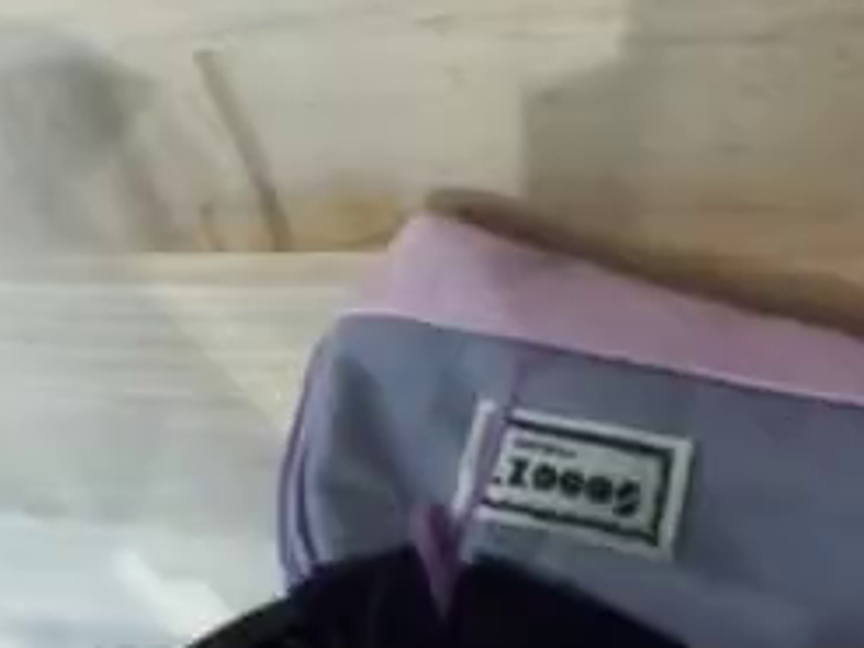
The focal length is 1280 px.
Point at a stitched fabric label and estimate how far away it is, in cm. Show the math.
Position in the image: (592, 478)
Edge pixels: (463, 456), (683, 500)
Apparent size = sqrt((683 - 463)^2 + (500 - 456)^2) = 224 px
True size ≈ 4.0 cm
Distance from the camera = focal length * true size / apparent size = 1280 * 4.0 / 224 = 22.9 cm
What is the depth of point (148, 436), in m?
0.34
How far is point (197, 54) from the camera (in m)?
0.26
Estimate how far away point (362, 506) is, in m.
0.23
